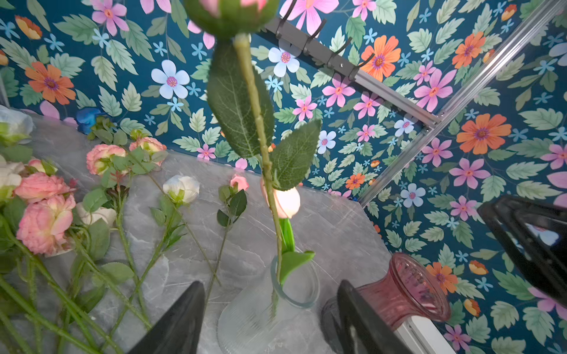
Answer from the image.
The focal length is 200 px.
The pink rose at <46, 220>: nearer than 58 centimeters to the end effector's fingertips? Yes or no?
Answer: yes
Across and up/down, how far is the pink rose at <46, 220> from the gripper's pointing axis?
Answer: left: 30.5 centimeters; down: 7.8 centimeters
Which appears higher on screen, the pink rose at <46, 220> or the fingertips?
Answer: the pink rose at <46, 220>
